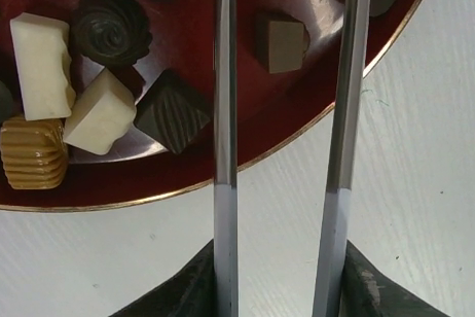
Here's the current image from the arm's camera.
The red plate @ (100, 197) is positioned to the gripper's left.
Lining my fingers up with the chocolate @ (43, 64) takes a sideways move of eight centimetres to the left.
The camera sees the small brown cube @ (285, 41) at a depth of seventeen centimetres.
